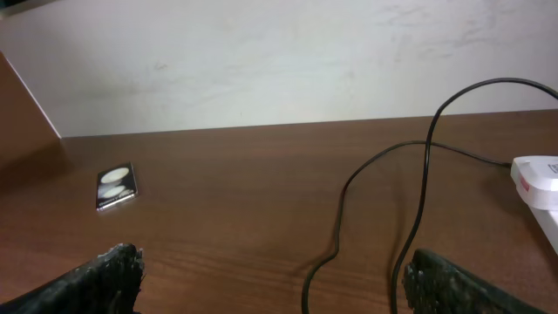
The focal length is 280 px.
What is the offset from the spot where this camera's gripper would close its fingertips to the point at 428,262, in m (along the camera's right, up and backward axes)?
(0.046, 0.003, 0.011)

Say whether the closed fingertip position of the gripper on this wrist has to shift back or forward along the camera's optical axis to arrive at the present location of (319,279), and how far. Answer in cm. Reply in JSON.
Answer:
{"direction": "forward", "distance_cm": 19.2}

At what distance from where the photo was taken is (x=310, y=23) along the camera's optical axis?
53.7 cm

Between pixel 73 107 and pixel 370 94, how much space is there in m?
0.86

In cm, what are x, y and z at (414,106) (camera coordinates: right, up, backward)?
(27.2, 9.8, -55.6)

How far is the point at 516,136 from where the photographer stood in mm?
436

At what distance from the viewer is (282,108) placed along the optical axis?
2.122 ft

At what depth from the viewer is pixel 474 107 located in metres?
0.52

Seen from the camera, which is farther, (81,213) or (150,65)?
(150,65)

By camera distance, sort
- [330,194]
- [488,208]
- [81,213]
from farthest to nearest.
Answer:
[81,213] → [330,194] → [488,208]

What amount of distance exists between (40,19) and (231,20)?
54.6 cm

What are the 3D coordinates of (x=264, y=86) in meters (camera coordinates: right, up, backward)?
(-0.027, 0.156, -0.633)

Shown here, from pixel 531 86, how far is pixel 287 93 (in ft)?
1.44

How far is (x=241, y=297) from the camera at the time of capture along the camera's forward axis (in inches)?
11.25

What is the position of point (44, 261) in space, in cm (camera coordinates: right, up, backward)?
(-33.0, -14.9, -39.9)

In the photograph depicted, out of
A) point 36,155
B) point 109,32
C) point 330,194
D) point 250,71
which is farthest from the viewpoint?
point 36,155

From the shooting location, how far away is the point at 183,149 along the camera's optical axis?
65.2 centimetres

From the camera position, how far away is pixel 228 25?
588 mm

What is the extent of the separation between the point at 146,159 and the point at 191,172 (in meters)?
0.17

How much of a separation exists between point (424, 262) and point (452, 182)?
1.124ft

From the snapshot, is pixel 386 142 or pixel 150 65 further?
pixel 150 65

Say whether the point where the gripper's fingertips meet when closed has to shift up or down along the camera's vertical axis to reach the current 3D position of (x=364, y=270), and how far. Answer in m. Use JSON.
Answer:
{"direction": "down", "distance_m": 0.081}

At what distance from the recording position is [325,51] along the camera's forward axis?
0.56 m

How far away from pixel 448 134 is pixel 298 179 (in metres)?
0.27

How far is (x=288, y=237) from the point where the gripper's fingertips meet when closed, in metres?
0.26

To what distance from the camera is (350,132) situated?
1.837ft

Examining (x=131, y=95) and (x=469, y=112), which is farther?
(x=131, y=95)
